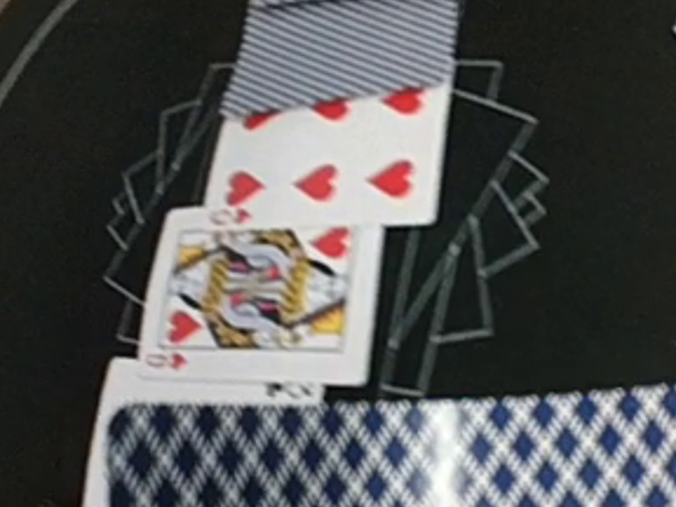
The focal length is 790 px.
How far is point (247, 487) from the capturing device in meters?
0.06

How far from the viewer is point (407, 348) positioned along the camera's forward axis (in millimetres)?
227

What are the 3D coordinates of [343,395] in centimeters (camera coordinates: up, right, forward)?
(-4.2, 0.2, 23.0)

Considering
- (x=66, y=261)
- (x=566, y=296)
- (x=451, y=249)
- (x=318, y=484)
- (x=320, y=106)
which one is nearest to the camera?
(x=318, y=484)

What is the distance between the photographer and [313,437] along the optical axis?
0.06 metres

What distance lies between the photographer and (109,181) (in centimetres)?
30.6

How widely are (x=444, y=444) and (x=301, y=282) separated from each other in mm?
188

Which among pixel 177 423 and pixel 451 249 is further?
pixel 451 249

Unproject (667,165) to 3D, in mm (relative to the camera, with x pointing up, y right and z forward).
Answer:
(27, 94, 214)

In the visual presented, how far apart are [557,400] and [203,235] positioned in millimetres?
221

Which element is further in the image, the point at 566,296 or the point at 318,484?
the point at 566,296

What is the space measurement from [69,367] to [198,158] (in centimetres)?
9.0

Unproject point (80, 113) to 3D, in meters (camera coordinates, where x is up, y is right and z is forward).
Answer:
(0.061, -0.112, 0.330)

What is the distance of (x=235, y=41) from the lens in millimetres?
306

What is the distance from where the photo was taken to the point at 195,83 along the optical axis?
1.004 feet

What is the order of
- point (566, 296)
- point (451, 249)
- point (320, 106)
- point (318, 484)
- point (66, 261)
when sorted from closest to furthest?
point (318, 484), point (566, 296), point (451, 249), point (320, 106), point (66, 261)

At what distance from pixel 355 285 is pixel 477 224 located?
4.1cm

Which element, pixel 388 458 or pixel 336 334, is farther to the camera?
pixel 336 334

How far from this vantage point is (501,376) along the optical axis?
0.21 metres

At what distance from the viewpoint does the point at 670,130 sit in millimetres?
218

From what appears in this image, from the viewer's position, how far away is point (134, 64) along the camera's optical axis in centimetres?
32.7
